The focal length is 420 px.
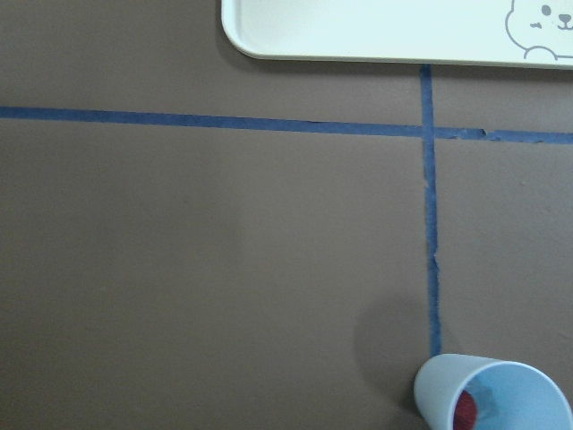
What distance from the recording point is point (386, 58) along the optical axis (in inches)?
13.65

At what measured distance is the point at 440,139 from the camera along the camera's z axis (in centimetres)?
35.0

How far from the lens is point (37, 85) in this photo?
13.17 inches

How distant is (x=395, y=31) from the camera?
1.179ft

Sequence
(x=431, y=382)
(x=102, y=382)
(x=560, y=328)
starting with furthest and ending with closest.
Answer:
(x=560, y=328)
(x=102, y=382)
(x=431, y=382)

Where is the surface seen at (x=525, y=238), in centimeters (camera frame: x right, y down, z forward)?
(19.7, 1.8, 34.3)

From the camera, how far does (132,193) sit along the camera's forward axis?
1.079 feet

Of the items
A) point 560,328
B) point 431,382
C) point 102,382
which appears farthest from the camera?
point 560,328

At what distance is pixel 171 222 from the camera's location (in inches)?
12.92

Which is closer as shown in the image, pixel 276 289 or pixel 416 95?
pixel 276 289

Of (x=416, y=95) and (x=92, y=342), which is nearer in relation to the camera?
(x=92, y=342)

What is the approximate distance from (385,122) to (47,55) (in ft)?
0.926

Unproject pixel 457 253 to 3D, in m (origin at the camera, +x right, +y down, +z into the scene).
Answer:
(0.139, 0.030, 0.338)

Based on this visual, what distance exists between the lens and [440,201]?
0.343 metres

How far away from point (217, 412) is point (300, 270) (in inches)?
4.86

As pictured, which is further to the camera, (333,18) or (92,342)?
(333,18)

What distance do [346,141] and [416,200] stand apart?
0.249ft

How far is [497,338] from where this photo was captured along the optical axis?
331 mm

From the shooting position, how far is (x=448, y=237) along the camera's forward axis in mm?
340

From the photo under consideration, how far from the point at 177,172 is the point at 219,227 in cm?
5.6

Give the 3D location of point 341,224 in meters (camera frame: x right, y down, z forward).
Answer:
(0.044, 0.006, 0.336)

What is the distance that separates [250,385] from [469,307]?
0.602ft

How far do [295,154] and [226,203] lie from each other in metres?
0.070
